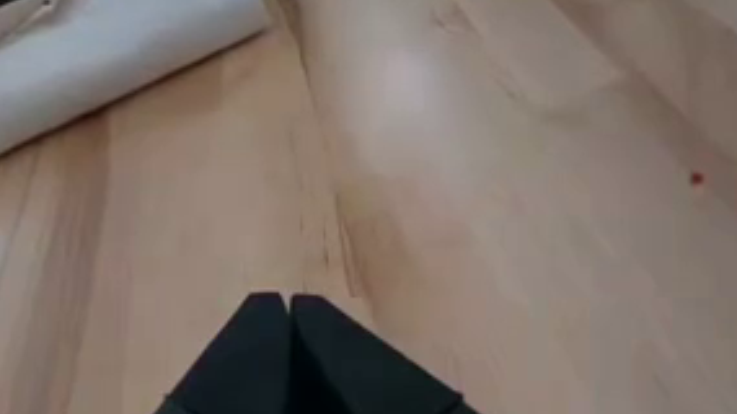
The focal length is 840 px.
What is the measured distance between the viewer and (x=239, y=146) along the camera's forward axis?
417 mm

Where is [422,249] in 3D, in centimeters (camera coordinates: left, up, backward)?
(-1.9, -1.6, -32.4)

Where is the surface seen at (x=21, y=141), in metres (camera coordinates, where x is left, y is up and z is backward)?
(0.207, 0.039, -0.475)

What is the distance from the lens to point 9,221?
411 millimetres

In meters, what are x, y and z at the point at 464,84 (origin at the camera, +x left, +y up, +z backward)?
(-0.044, 0.059, -0.414)

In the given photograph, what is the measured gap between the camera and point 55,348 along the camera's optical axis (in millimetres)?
322

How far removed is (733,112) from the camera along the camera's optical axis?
35.0cm

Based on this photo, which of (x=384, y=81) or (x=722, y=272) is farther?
(x=384, y=81)

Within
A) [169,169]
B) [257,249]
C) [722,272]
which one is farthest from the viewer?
[169,169]

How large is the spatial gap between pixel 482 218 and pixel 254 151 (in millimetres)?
131

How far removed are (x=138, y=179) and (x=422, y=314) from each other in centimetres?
18.6

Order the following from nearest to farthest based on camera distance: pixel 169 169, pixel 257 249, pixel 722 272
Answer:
pixel 722 272 → pixel 257 249 → pixel 169 169

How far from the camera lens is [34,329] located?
13.17 inches

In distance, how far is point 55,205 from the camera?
414 millimetres

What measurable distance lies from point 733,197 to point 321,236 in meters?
0.147

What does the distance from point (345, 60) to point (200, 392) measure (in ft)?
1.322

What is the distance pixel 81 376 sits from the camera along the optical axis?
12.09 inches

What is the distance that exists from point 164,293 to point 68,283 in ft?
0.177

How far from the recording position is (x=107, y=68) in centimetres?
48.3

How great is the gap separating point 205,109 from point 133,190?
0.237 ft

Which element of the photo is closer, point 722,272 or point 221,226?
point 722,272

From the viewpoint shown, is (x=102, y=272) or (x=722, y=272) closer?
(x=722, y=272)

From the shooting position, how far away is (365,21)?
0.500 metres
